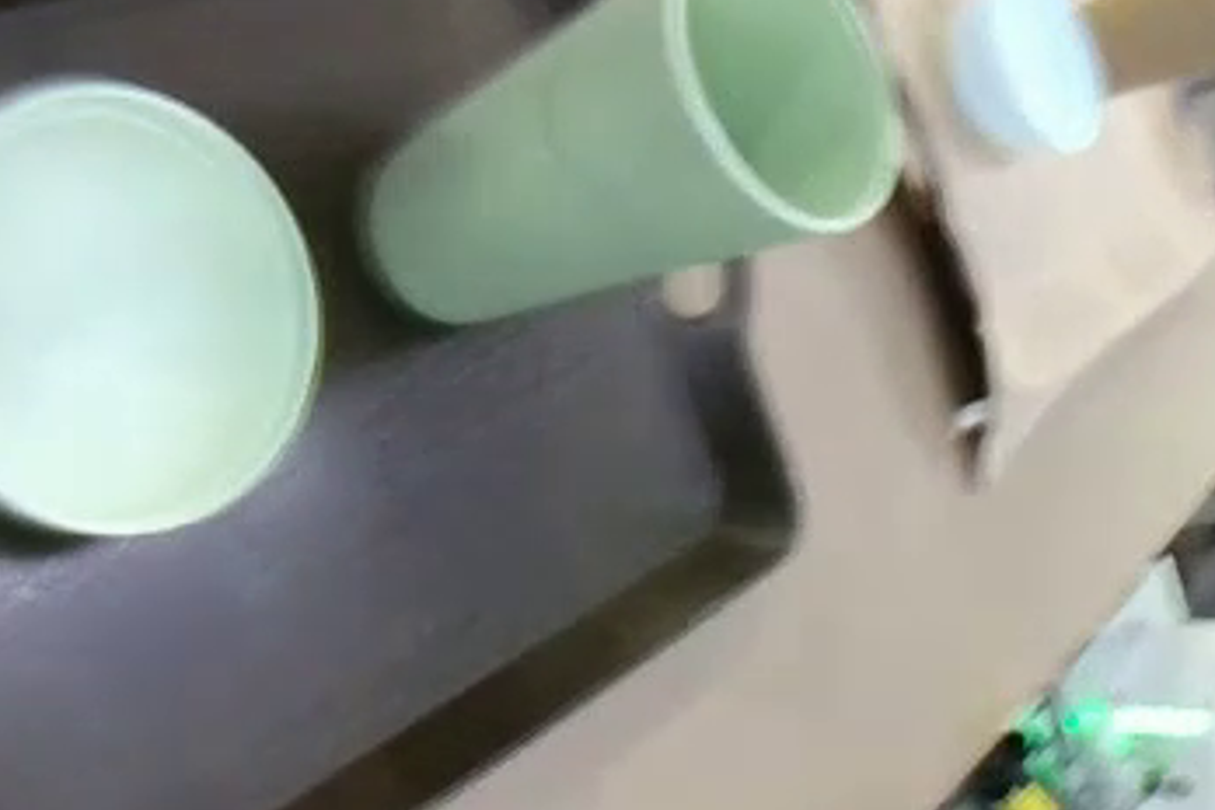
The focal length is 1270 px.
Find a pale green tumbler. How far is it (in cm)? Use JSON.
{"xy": [703, 123], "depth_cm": 28.9}
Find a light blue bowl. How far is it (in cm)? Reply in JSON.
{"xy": [1028, 75], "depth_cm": 66.4}
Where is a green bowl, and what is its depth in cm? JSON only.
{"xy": [96, 291], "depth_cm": 31.6}
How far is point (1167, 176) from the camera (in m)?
0.910
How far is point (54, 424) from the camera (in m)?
0.302
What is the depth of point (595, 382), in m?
0.467
